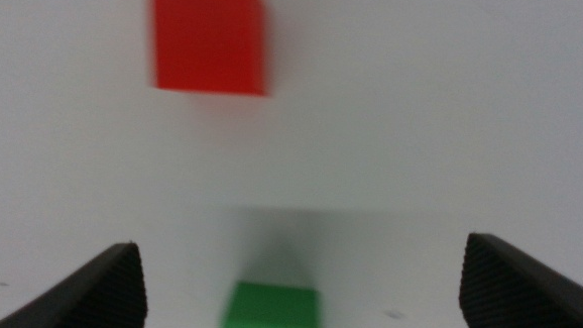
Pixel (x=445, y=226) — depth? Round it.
26 cm
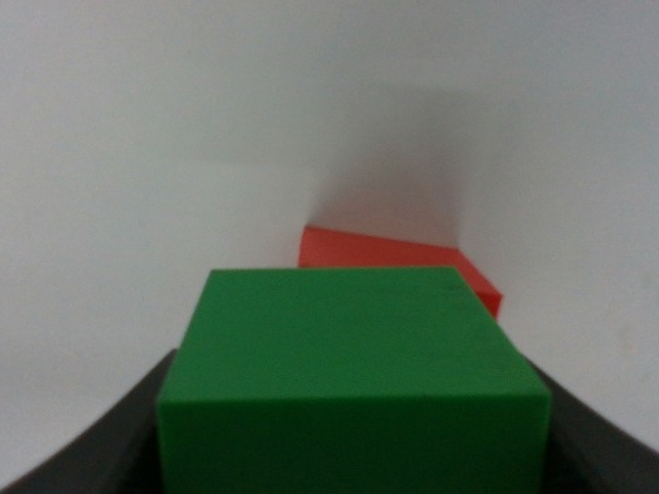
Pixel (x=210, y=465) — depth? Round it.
8 cm
